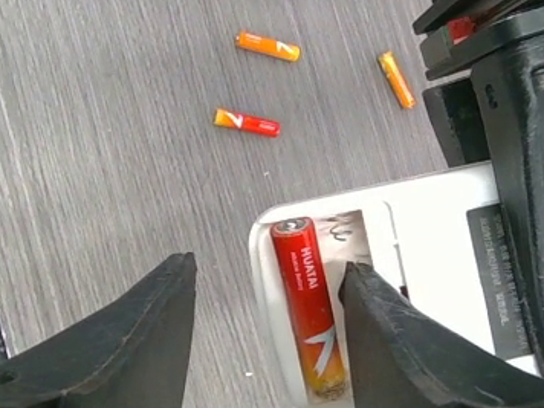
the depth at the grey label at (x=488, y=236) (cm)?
13cm
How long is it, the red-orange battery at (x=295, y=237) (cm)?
4cm
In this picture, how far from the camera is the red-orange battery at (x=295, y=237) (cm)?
13cm
